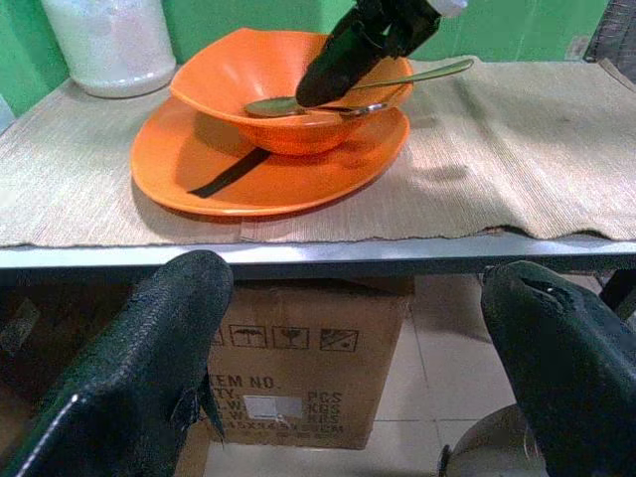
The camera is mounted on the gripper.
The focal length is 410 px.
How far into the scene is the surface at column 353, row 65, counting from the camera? Approximately 25.6 cm
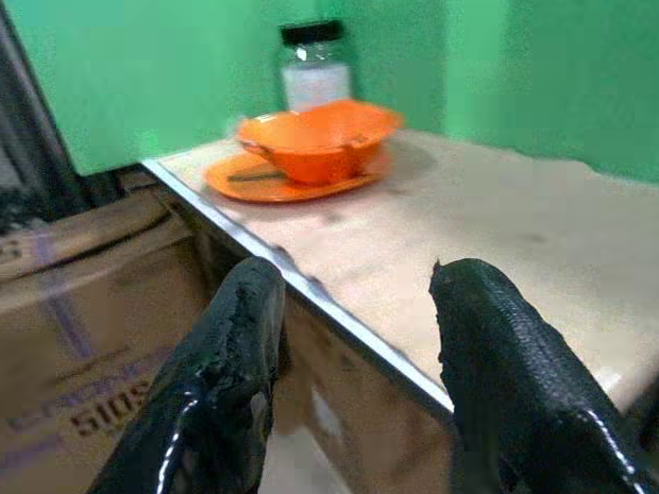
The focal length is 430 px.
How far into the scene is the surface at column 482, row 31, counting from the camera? Approximately 47.2 cm
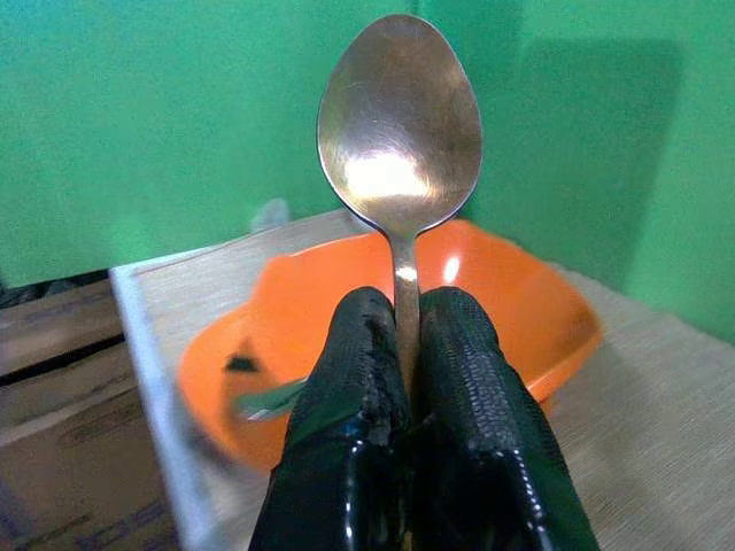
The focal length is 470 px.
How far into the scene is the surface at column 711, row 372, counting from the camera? Approximately 27.9 cm
